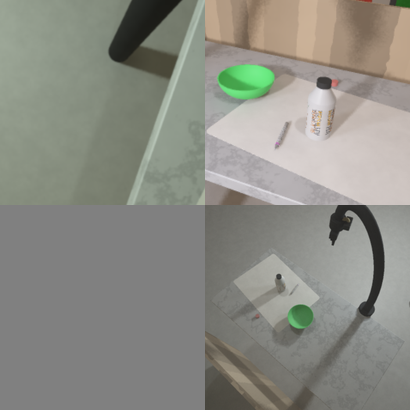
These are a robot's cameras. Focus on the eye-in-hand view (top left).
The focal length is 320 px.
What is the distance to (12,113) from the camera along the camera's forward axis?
4.251 ft

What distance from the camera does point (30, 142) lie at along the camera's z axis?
1.298 metres

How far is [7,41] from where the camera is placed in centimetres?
130.2

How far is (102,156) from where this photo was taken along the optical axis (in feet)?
4.326

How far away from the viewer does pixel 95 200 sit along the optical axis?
4.304 ft

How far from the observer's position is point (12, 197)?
50.66 inches

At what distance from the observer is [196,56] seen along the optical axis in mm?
406
